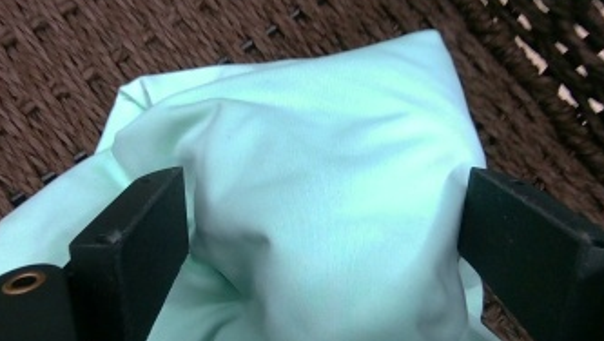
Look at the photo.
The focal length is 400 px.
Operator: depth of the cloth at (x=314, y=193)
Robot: 8.5 cm
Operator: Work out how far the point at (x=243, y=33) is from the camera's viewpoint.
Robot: 14.6 cm
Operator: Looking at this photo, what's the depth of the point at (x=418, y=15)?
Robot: 15.3 cm
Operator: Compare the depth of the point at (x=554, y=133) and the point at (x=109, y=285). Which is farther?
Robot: the point at (x=554, y=133)
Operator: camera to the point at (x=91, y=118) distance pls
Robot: 13.8 cm
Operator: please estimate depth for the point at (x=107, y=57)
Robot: 13.9 cm
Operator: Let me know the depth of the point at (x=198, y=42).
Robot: 14.4 cm
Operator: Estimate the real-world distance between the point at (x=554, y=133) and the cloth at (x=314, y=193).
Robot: 11.4 cm
